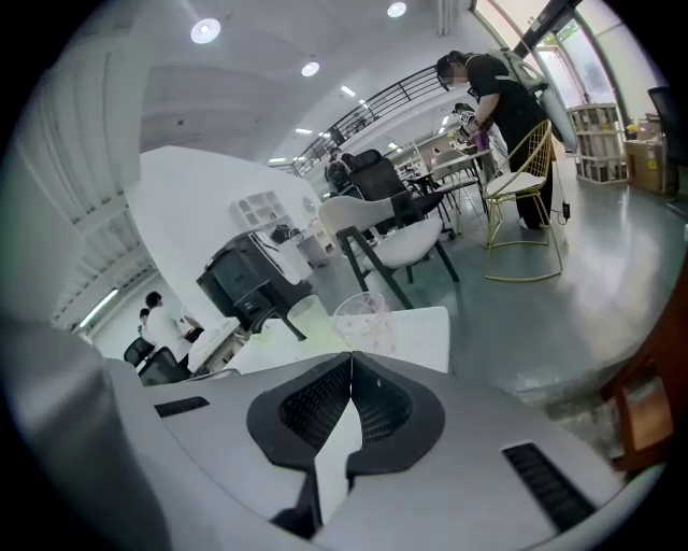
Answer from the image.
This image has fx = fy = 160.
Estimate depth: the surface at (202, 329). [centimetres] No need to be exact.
Roughly 130 cm.
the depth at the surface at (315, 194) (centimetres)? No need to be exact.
Approximately 442 cm.
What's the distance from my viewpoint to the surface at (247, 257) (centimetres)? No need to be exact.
Approximately 138 cm.
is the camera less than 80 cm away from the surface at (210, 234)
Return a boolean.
False
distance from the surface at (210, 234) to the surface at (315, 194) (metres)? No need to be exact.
roughly 3.22 m
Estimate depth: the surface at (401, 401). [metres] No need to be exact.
It's 0.06 m away.
